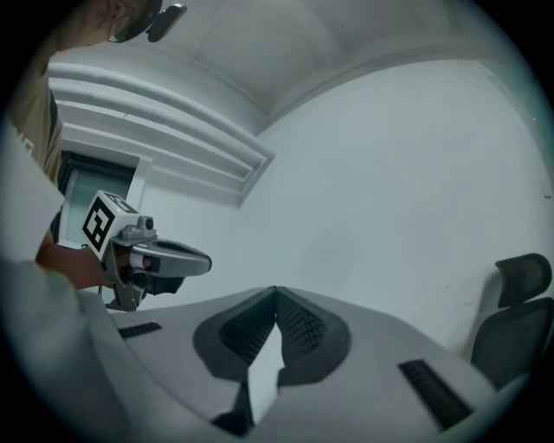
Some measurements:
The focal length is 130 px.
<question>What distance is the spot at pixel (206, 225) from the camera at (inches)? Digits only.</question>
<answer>46.3</answer>
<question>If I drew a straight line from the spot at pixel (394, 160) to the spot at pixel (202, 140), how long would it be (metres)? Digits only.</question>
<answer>1.310</answer>
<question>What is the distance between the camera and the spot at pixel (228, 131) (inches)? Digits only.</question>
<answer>32.3</answer>
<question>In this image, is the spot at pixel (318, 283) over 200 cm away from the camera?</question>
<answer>no</answer>
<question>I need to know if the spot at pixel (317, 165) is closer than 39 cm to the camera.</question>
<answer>no</answer>
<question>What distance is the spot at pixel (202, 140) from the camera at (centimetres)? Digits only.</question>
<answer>88.4</answer>
